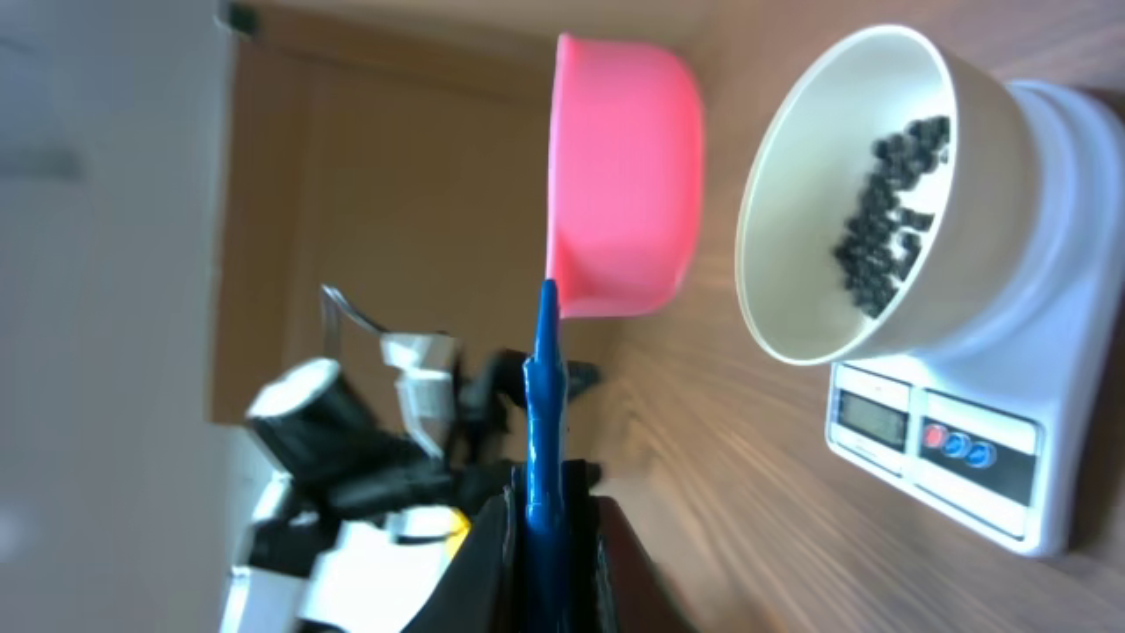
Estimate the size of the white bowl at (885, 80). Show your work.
Real span ≈ 15.1 cm
Edge pixels: (790, 363), (971, 66)
Apparent span = √((971 - 790)² + (363 - 66)²) = 348 px
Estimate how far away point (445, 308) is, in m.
1.054
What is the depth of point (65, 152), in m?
2.223
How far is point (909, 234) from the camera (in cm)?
30.5
